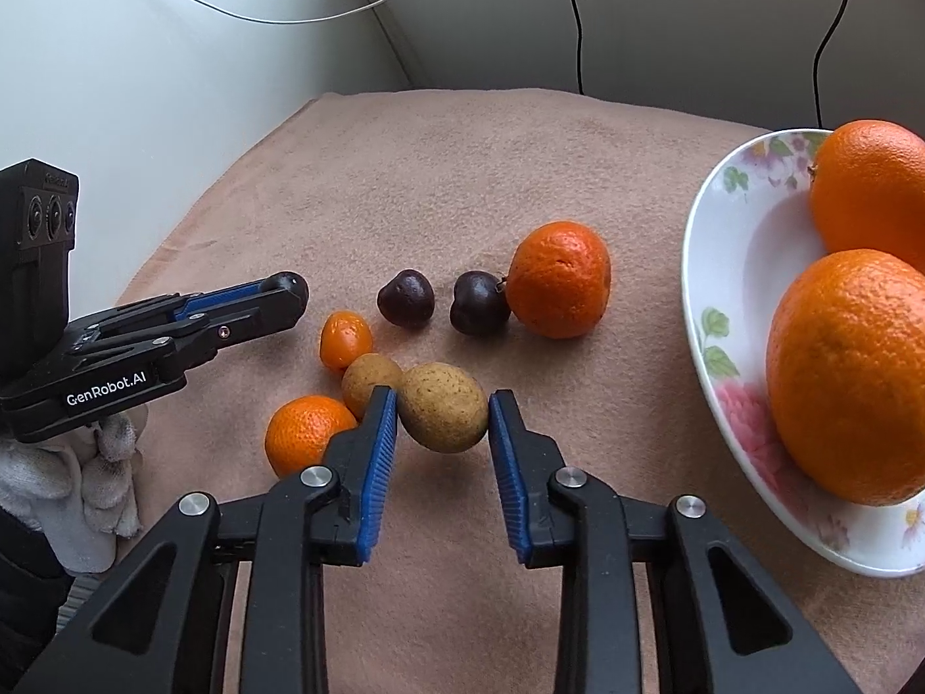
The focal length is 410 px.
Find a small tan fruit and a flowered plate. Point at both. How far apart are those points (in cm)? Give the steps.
Small tan fruit: pixel (440, 400), depth ≈ 11.3 cm
Flowered plate: pixel (751, 237), depth ≈ 11.7 cm
Difference in the image plane ≈ 12.8 cm
Depth difference = 11.7 - 11.3 = 0.4 cm
Straight-line distance = sqrt(difference in the image plane^2 + depth difference^2) = sqrt(12.8^2 + 0.4^2) = 12.8 cm
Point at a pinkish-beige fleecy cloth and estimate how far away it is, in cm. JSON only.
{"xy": [440, 635], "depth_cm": 9.6}
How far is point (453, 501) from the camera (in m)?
0.126
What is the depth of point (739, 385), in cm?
8.9
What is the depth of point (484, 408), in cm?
11.7
